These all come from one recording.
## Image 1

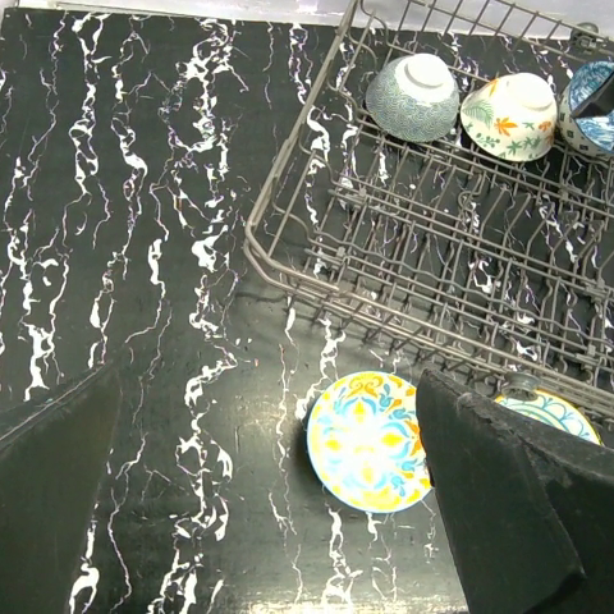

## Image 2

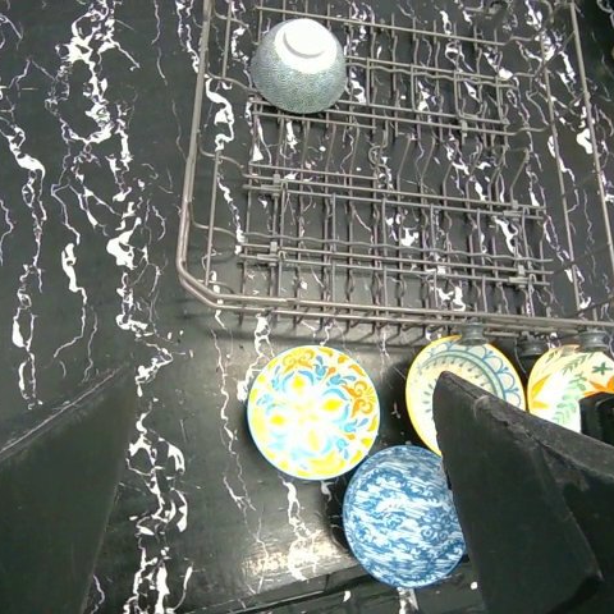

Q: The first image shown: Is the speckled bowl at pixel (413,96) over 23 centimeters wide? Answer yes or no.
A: no
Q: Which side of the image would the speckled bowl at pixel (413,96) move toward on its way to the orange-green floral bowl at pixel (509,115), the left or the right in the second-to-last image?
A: right
